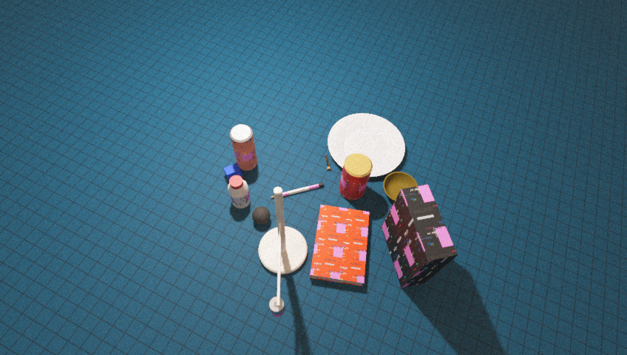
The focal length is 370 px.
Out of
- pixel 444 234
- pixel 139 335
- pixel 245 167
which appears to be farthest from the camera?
pixel 245 167

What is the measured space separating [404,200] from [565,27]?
110.1cm

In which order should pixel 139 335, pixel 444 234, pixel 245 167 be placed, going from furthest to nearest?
pixel 245 167 > pixel 139 335 > pixel 444 234

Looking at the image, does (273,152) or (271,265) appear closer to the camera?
(271,265)

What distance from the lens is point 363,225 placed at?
2.865 feet

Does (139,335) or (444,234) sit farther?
(139,335)

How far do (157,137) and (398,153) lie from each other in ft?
2.151

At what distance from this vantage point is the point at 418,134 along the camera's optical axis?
3.440ft

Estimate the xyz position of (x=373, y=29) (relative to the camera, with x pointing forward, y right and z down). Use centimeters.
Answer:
(127.2, 20.5, -51.1)

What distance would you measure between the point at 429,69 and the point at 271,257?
2.571 feet

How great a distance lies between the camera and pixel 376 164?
985 millimetres

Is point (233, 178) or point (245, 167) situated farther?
point (245, 167)

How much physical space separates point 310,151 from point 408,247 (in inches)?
15.35

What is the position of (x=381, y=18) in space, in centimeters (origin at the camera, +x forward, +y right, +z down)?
(130.3, 24.1, -56.0)

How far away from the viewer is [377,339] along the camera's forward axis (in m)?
0.772

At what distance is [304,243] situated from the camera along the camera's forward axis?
856 millimetres

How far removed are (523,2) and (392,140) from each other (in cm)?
87.3

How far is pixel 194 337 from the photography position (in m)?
0.759

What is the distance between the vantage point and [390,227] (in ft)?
2.741

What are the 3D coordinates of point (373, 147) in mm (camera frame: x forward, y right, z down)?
(1015, 166, -82)

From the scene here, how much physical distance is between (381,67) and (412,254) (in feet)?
2.215

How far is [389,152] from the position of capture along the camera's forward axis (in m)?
1.005

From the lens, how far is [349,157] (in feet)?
2.796
